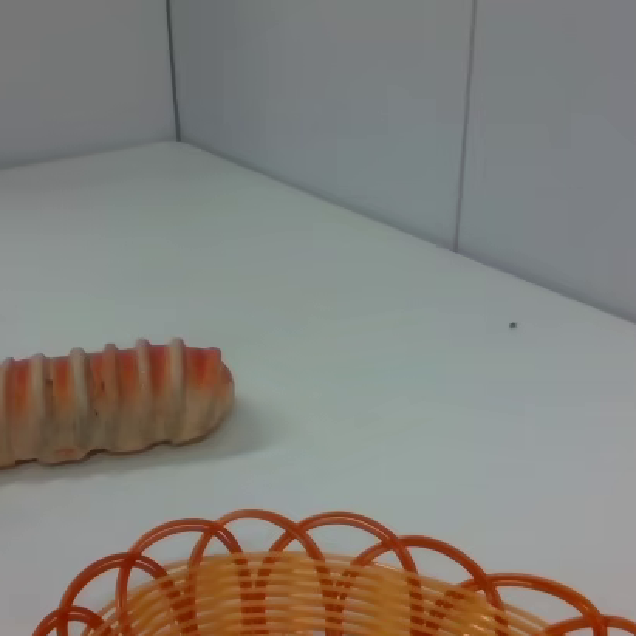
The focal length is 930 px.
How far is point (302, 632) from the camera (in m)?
0.307
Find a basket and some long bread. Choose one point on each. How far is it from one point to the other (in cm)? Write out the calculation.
Basket: pixel (262, 627), depth ≈ 30.6 cm
Long bread: pixel (76, 403), depth ≈ 41.9 cm
Offset across the image ≈ 10.7 cm
Depth offset = 41.9 − 30.6 = 11.3 cm
Total distance = √(offset across the image² + depth offset²) = √(10.7² + 11.3²) = 15.6 cm
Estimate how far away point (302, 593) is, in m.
0.312
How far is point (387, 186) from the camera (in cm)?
70.4
